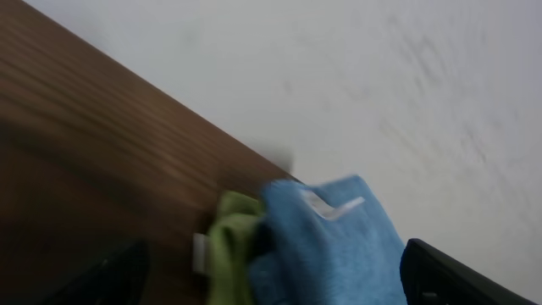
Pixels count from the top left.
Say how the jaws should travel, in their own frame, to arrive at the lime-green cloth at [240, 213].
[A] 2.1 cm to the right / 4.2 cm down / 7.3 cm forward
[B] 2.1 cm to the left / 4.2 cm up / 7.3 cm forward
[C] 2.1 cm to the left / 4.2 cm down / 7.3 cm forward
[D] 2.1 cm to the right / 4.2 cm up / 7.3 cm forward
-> [C] 2.1 cm to the left / 4.2 cm down / 7.3 cm forward
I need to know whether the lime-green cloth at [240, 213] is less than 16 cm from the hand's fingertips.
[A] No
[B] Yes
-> [B] Yes
